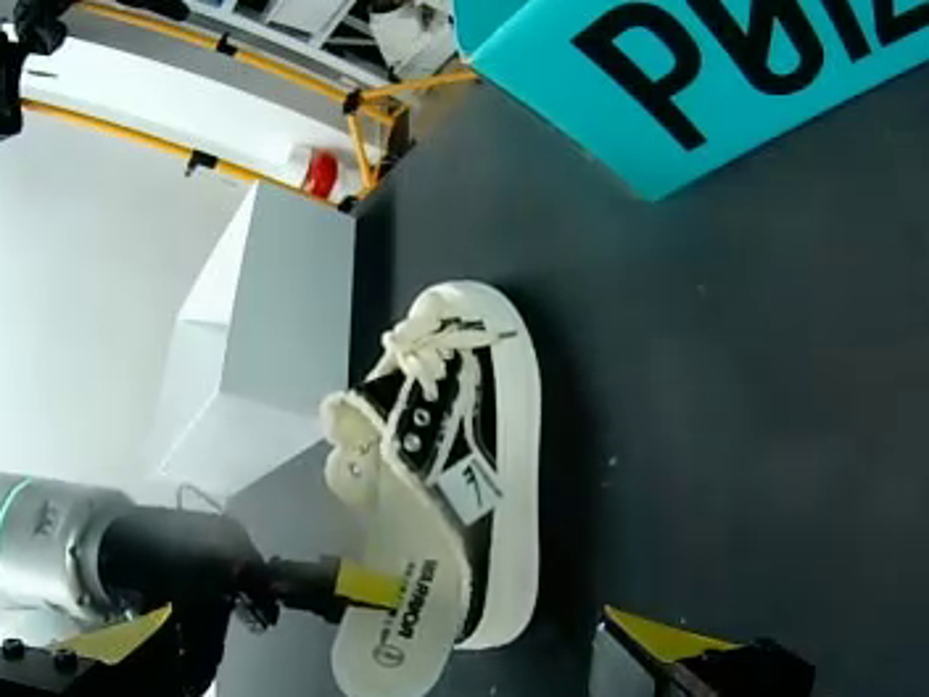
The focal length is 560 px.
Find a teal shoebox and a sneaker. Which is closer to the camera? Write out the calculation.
Teal shoebox: pixel (727, 30), depth ≈ 17.4 cm
Sneaker: pixel (434, 434), depth ≈ 31.7 cm
Comparison: 17.4 < 31.7
Closer: teal shoebox
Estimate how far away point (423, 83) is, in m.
1.824
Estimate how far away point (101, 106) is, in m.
1.887
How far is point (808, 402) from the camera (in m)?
0.205
